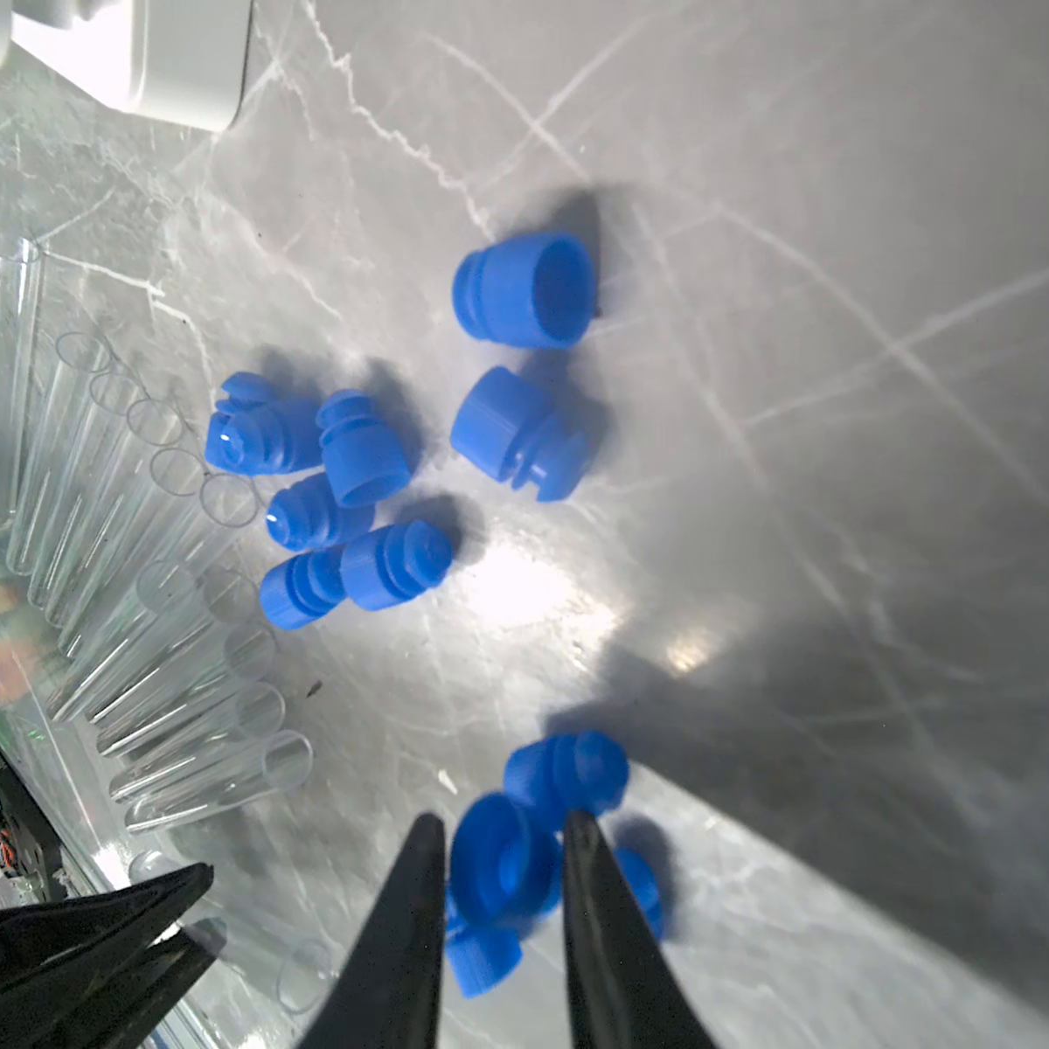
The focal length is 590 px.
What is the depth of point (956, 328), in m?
0.07
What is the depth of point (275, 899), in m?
0.21
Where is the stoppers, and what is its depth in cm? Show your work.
Pixel: (524, 292)
Edge pixels: (451, 290), (597, 290)
Size in the image = 597 - 451 = 146 px
Actual size ≈ 2.2 cm
Distance = focal length * actual size / size in the image = 590 * 2.2 / 146 = 8.9 cm
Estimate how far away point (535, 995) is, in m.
0.14
